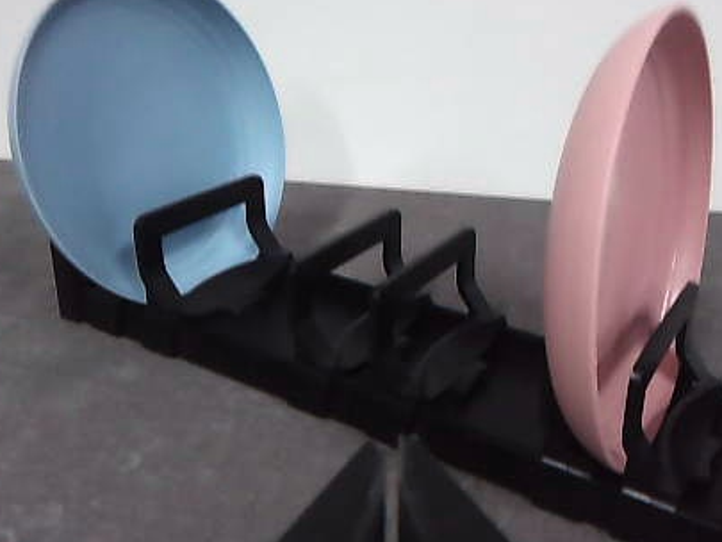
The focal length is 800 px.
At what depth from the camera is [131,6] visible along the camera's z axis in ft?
1.57

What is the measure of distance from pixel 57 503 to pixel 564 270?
0.771 feet

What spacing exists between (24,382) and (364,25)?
41.5cm

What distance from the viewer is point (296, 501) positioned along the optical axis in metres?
0.35

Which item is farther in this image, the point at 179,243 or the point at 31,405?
the point at 179,243

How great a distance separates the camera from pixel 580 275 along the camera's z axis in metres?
0.27

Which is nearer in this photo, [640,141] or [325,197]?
[640,141]

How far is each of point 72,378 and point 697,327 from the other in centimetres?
37.8

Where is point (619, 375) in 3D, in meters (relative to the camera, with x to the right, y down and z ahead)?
(0.122, 0.049, 0.375)

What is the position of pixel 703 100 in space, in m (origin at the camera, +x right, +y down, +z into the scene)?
(0.169, -0.084, 0.394)

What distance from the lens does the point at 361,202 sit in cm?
70.5

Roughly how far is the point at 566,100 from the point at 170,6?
352 millimetres

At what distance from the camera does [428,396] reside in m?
0.40

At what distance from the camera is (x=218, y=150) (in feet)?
1.78

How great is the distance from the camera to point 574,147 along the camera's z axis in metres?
0.28

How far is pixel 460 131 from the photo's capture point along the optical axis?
28.23 inches

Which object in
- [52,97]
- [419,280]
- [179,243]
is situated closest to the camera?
[419,280]

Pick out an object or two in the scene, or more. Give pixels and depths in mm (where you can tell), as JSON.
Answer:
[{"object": "dish rack", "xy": [409, 355]}, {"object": "blue plate", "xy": [150, 116], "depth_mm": 502}]
